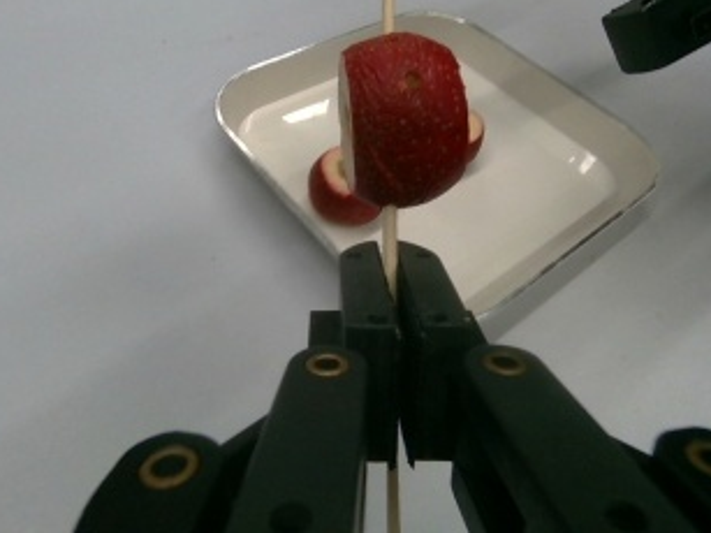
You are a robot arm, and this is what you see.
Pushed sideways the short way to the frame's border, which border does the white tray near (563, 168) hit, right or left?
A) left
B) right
B) right
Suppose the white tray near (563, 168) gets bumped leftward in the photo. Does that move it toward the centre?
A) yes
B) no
A) yes
